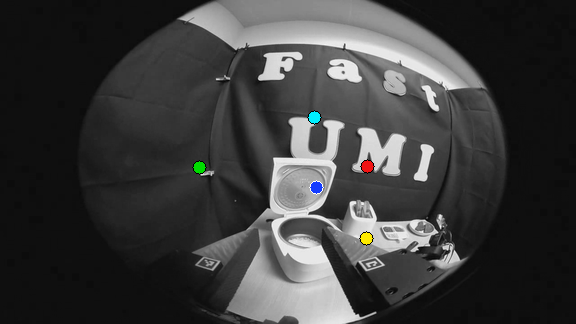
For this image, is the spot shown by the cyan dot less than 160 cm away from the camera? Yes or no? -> Yes.
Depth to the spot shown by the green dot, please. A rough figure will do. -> That's 77 cm.
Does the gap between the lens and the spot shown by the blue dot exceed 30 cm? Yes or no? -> Yes.
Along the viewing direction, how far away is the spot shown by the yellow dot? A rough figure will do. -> It's roughly 52 cm from the lens.
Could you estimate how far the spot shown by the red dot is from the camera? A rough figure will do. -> I'd say 77 cm.
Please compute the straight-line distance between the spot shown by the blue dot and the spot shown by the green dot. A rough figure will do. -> approx 71 cm
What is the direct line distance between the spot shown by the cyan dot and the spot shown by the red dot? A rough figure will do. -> It comes to 46 cm.
